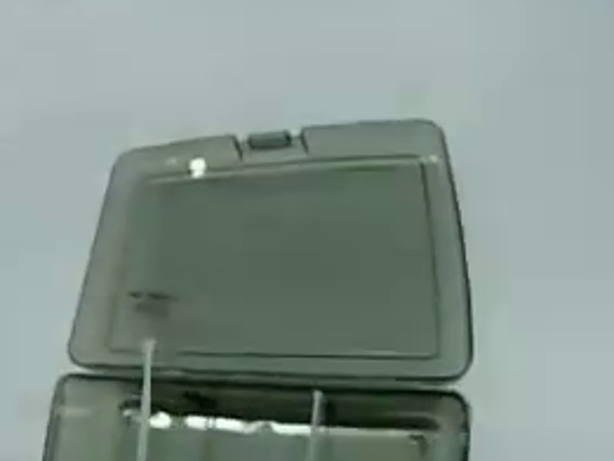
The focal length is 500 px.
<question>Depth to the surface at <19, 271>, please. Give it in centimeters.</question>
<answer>26.4 centimeters</answer>
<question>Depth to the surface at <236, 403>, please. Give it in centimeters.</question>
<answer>20.1 centimeters</answer>
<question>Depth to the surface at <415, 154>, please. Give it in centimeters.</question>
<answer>22.6 centimeters</answer>
